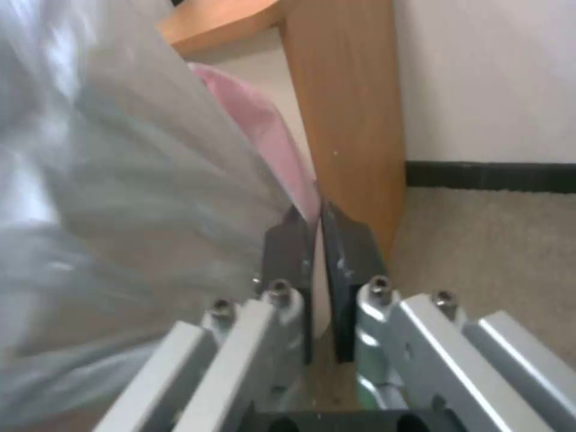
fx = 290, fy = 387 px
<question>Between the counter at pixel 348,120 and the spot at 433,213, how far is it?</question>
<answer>My estimate is 13.7 inches.</answer>
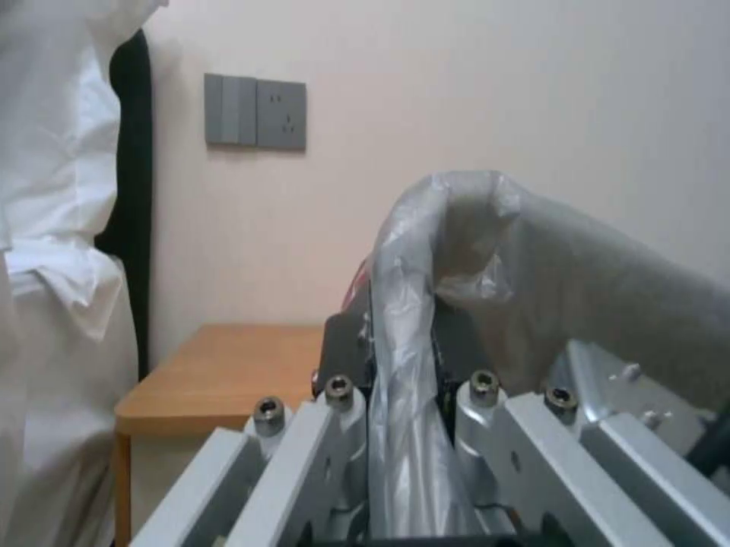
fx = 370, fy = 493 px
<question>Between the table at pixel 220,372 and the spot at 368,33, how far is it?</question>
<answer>My estimate is 17.6 inches.</answer>
